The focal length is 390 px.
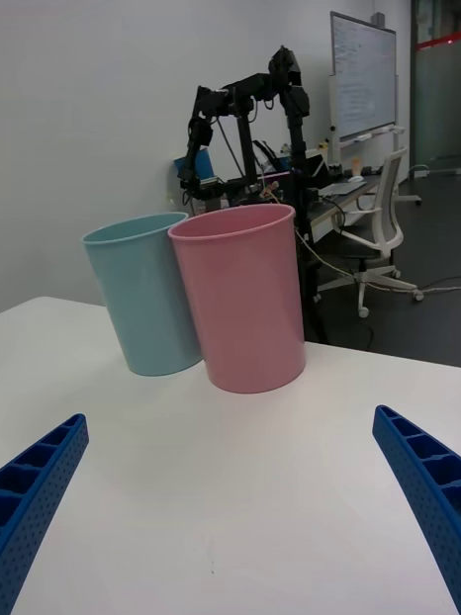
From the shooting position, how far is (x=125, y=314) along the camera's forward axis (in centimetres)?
56.9

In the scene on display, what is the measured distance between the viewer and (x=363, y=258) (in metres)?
2.340

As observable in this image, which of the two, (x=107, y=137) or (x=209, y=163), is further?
(x=209, y=163)

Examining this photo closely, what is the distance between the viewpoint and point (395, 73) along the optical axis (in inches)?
164.17

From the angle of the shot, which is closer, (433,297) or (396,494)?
(396,494)

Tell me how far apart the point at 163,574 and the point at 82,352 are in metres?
0.489

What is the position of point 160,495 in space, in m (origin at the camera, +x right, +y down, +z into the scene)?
(-0.071, 0.193, 0.394)

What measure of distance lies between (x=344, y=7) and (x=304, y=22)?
0.958m

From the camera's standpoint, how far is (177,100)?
83.06 inches

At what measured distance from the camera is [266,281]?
0.460m

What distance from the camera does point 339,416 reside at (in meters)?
0.454

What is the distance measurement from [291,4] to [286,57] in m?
2.718

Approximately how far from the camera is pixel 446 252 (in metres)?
3.061

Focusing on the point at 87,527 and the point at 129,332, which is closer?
the point at 87,527

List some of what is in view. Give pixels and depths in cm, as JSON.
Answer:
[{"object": "light blue bin", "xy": [143, 294], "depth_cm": 54.8}, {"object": "pink bin", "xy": [241, 299], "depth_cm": 46.5}]

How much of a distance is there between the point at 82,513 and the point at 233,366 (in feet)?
0.783

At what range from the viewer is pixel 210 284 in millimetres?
465

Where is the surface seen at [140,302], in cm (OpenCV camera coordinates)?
(-12.7, -0.8, 55.3)
